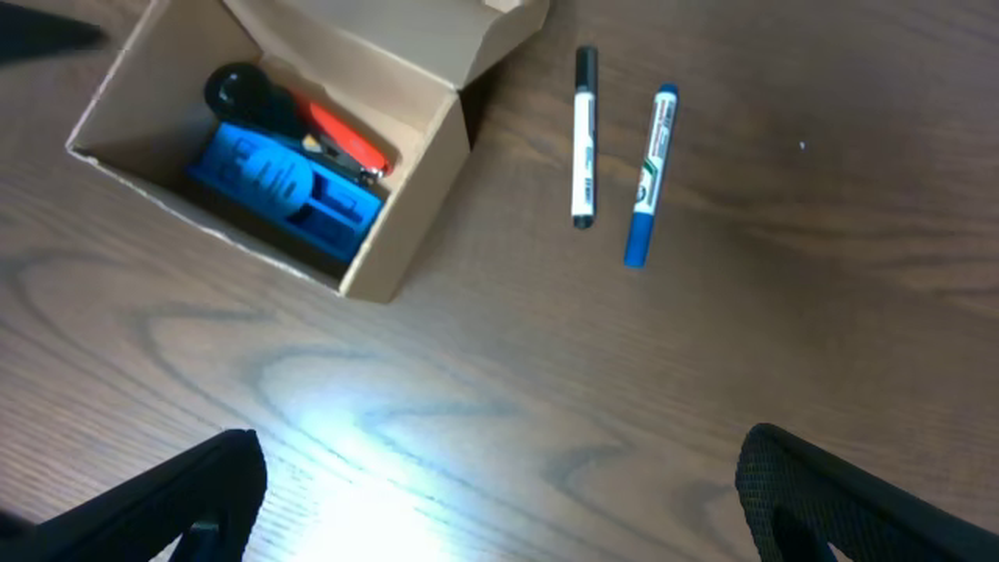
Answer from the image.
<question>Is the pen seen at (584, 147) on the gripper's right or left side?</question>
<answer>Right</answer>
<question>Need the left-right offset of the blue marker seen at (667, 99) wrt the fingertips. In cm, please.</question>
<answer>Right by 12.5 centimeters</answer>
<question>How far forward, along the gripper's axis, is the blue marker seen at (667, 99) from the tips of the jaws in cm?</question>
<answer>32.4 centimeters</answer>
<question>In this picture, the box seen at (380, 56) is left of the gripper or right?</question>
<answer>Left</answer>
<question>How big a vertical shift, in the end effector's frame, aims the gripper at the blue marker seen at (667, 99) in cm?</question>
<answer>Up by 3.7 centimeters</answer>
